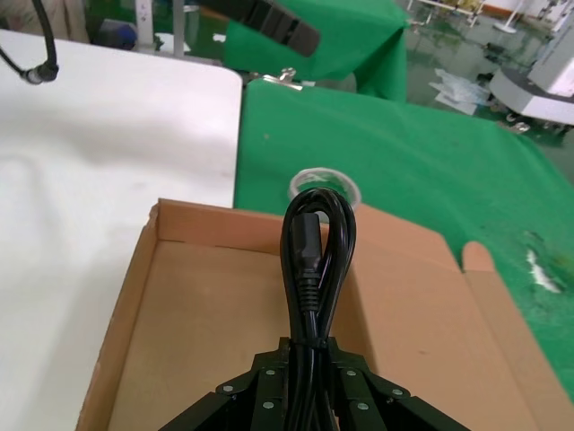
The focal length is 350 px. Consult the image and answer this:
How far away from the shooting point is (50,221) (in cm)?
34.2

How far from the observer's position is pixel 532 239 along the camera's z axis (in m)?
0.495

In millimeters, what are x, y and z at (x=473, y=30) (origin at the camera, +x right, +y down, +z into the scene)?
(2511, -2558, 4737)

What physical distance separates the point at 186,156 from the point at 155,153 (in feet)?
0.124

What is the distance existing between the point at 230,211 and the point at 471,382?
0.851 feet

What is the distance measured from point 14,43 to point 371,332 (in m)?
0.696

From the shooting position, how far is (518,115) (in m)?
2.741

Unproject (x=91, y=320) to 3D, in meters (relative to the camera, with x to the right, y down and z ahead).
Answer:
(-0.161, 0.083, 0.284)

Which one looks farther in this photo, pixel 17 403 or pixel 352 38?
pixel 352 38

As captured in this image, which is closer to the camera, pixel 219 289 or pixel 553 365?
pixel 219 289

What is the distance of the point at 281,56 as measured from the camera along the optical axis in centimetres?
121.5

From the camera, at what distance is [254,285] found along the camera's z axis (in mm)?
339

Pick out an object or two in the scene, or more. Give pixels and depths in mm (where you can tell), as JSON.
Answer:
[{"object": "cord", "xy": [317, 252]}, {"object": "box floor", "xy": [205, 333], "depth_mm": 292}]

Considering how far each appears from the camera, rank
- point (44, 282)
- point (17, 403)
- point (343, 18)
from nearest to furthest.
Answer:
point (17, 403)
point (44, 282)
point (343, 18)

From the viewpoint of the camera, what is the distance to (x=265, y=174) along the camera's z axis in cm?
46.9

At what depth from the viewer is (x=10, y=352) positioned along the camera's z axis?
0.835ft

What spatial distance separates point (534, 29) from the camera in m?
4.797

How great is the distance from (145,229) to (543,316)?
437 millimetres
